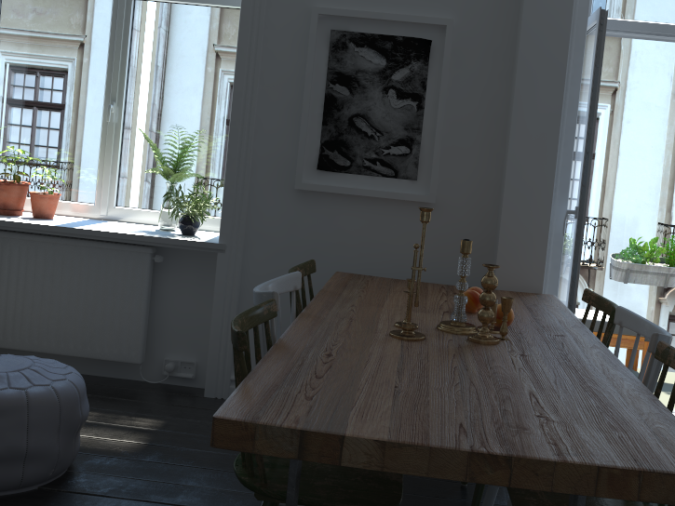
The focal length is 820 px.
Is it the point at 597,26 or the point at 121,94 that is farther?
the point at 121,94

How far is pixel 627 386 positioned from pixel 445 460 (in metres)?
0.81

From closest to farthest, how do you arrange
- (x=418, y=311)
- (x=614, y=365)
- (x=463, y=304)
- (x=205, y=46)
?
(x=614, y=365) < (x=463, y=304) < (x=418, y=311) < (x=205, y=46)

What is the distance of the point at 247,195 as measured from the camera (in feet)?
13.2

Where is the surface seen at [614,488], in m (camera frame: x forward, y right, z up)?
(1.58, 0.53, -0.45)

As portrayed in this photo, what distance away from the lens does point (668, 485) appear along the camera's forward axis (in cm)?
157

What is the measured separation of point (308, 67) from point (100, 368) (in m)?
1.89

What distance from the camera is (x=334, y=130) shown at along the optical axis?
13.1 feet

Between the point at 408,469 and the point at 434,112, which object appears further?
the point at 434,112

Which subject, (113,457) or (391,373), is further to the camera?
(113,457)

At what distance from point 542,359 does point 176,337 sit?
2.35 metres

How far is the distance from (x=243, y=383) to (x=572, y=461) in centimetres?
74

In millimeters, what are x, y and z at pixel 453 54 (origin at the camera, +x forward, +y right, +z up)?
(3875, 561, 958)

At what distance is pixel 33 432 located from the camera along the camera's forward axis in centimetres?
287

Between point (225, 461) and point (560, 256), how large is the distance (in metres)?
1.80

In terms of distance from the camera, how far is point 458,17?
12.7 ft

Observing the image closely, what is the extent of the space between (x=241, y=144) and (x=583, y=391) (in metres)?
2.36

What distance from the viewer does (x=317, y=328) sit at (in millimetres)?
2559

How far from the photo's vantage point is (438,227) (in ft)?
13.0

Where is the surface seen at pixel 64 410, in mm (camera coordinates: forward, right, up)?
(2967, -952, -547)

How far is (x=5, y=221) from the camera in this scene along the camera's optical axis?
4169 mm

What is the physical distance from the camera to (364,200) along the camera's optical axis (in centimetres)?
400

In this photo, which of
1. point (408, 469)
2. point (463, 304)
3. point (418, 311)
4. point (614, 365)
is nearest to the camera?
point (408, 469)
